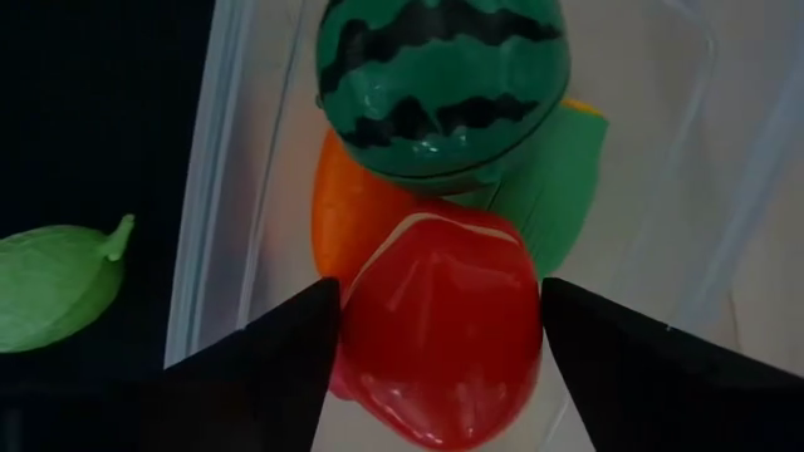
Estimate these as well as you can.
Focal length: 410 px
Does dragging the pale green bumpy fruit at column 59, row 259 rightward take it away from the middle of the image? no
Seen from the camera, does reaching the pale green bumpy fruit at column 59, row 259 from its left put the hand between the red fruit at column 442, row 330 and the pale green bumpy fruit at column 59, row 259? no
If the two objects were actually the same size, which would look bigger in the image, the red fruit at column 442, row 330 or the pale green bumpy fruit at column 59, row 259? the red fruit
If this photo were rotated 180 degrees, which would then sit nearer the bottom edge, the red fruit at column 442, row 330 or the pale green bumpy fruit at column 59, row 259? the pale green bumpy fruit
